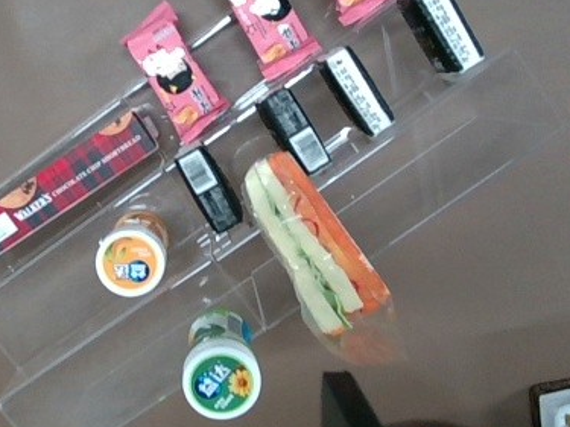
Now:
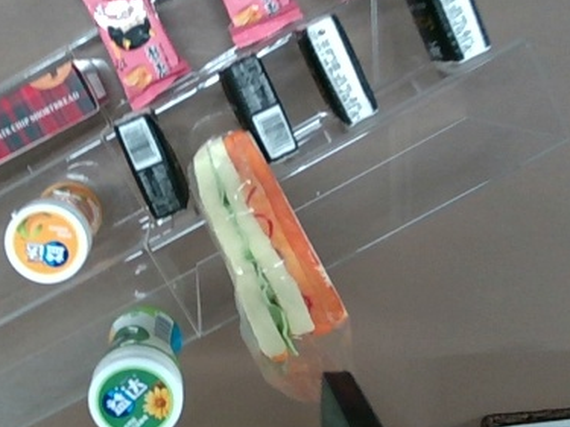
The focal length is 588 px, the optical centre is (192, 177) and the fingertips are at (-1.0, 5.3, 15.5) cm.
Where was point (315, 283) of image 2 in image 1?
[359, 269]
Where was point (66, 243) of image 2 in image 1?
[146, 261]
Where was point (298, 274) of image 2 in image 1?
[344, 263]
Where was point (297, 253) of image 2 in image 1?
[341, 246]
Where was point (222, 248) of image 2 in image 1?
[278, 250]
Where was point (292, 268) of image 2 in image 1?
[339, 259]
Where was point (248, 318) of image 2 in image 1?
[307, 304]
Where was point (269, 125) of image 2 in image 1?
[304, 144]
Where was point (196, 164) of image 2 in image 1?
[248, 183]
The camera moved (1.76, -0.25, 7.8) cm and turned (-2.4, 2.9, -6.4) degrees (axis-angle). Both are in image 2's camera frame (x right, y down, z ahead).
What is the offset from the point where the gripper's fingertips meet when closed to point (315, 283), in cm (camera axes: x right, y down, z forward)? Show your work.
In image 1: (359, 269)
Lens distortion: small
Corrected for the turn = (359, 269) rotated by (2.4, -2.9, 6.4) degrees = (317, 259)
Disparity in y = 259 - 283 = -24 px
Pixels from centre = 259 - 177 = 82 px
Depth = (focal length · move down - pixels from centre · move ahead) / disparity = (588 · (-0.25) - 82 · 7.8) / (-24) = (-147 - 639.6) / (-24) = -786.6 / (-24) = 32.8 cm
Right of the camera = (x - centre x) · depth / focal length = (315 - 192) · 32.8 / 588 = 6.9 cm
Down from the camera = (y - centre y) · depth / focal length = (283 - 177) · 32.8 / 588 = 5.9 cm
From the fingertips = (right, down, depth) - fingertips = (6.9, 5.9, 32.8) - (-1.0, 5.3, 15.5) = (7.9, 0.6, 17.3) cm
Between the fingers? no
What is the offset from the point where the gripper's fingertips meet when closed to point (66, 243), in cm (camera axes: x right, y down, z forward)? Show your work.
In image 1: (146, 261)
Lens distortion: small
Corrected for the turn = (146, 261) rotated by (2.4, -2.9, 6.4) degrees = (109, 229)
Disparity in x = 109 - 66 = 43 px
Pixels from centre = 109 - 192 = -83 px
Depth = (focal length · move right - pixels from centre · move ahead) / disparity = (588 · 1.76 - (-83) · 7.8) / 43 = (1034.88 - (-647.4)) / 43 = 1682.28 / 43 = 39.1 cm
Right of the camera = (x - centre x) · depth / focal length = (66 - 192) · 39.1 / 588 = -8.4 cm
Down from the camera = (y - centre y) · depth / focal length = (243 - 177) · 39.1 / 588 = 4.4 cm
From the fingertips = (right, down, depth) - fingertips = (-8.4, 4.4, 39.1) - (-1.0, 5.3, 15.5) = (-7.4, -0.9, 23.6) cm
Between the fingers? no
